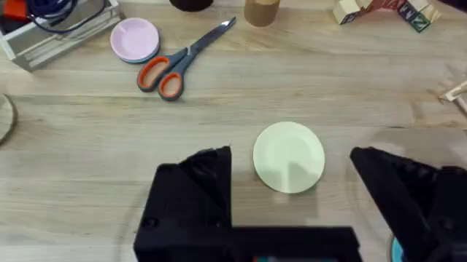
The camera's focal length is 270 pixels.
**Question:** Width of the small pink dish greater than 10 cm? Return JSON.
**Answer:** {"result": false}

